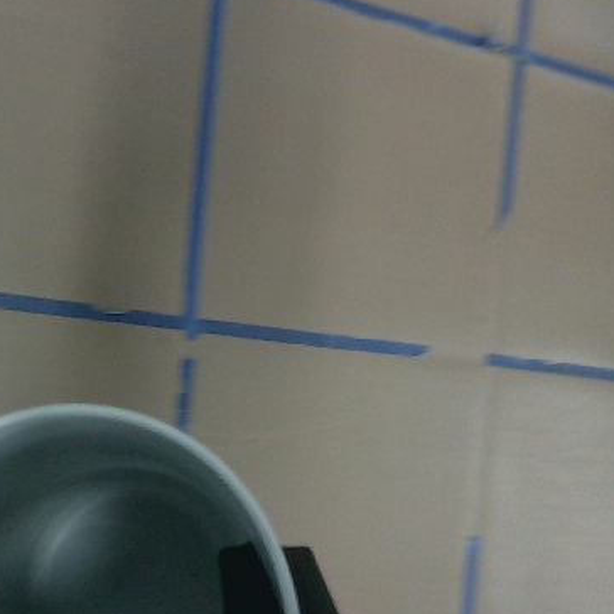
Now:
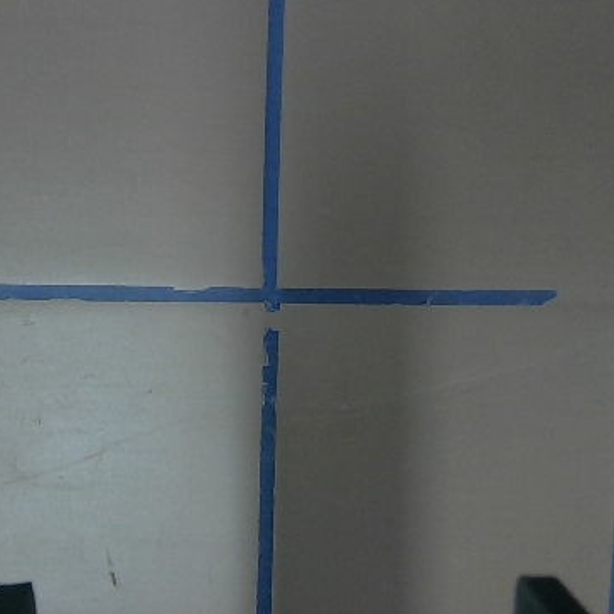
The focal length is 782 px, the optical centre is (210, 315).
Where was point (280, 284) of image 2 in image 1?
[200, 314]
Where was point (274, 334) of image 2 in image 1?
[190, 363]
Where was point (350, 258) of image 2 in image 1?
[265, 296]
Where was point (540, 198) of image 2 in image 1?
[421, 263]
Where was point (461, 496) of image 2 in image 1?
[341, 529]
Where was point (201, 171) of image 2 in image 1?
[139, 194]
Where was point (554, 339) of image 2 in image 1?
[424, 388]
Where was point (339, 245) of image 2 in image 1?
[257, 283]
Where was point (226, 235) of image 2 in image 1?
[156, 259]
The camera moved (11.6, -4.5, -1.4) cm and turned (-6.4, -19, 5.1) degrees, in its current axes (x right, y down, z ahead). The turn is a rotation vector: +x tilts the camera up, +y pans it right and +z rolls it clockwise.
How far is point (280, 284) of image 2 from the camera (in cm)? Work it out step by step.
Match in image 1: (200, 314)
Lens distortion: small
Without the rotation = (200, 314) rotated by (6.4, 19, -5.1) degrees = (465, 212)
Disparity in x = 465 − 280 = 185 px
Pixels from centre = 465 − 210 = 255 px
Depth = (focal length × move right − pixels from centre × move ahead) ÷ disparity = (782 × 11.6 − 255 × (-1.4)) ÷ 185 = (9071.2 − (-357)) ÷ 185 = 9428.2 ÷ 185 = 51.0 cm
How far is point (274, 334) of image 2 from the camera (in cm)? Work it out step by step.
Match in image 1: (190, 363)
Lens distortion: small
Without the rotation = (190, 363) rotated by (6.4, 19, -5.1) degrees = (458, 265)
Disparity in x = 458 − 274 = 184 px
Pixels from centre = 458 − 210 = 248 px
Depth = (focal length × move right − pixels from centre × move ahead) ÷ disparity = (782 × 11.6 − 248 × (-1.4)) ÷ 184 = (9071.2 − (-347.2)) ÷ 184 = 9418.4 ÷ 184 = 51.2 cm
